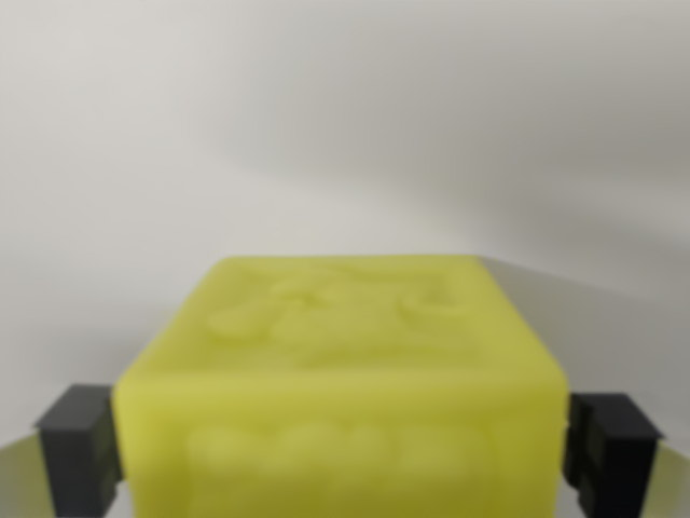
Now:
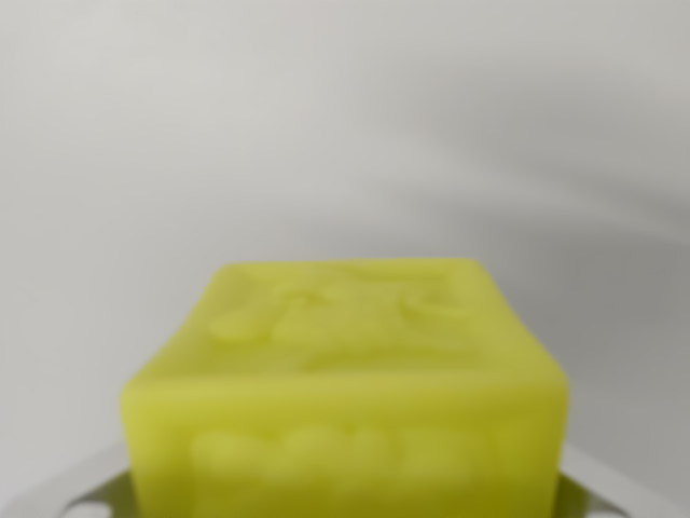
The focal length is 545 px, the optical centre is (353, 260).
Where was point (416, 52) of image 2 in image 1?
out of view
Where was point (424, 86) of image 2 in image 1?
[531, 59]
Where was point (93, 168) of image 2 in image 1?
out of view
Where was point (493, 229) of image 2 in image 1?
[670, 383]
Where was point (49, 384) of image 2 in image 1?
out of view
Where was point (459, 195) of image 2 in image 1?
[600, 312]
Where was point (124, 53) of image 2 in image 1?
out of view
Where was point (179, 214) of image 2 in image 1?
out of view
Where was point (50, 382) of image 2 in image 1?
out of view
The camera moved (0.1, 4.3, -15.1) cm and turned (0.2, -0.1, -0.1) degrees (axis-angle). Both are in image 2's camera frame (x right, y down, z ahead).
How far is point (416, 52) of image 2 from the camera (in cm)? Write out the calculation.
Same point in image 1: out of view, so can't triangulate
Estimated depth ≈ 24.9 cm
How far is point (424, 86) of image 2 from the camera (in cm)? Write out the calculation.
Same point in image 1: (531, 59)
Lens distortion: small
Corrected for the turn = (531, 59) rotated by (-0.2, 0.1, 0.1) degrees = (532, 61)
Shift in x = 532 − 424 = 108 px
Pixels from centre = 532 − 353 = 179 px
Depth = (focal length × move right − pixels from centre × move ahead) ÷ shift = (545 × 0.1 − 179 × (-15.1)) ÷ 108 = (54.5 − (-2702.9)) ÷ 108 = 2757.4 ÷ 108 = 25.5 cm
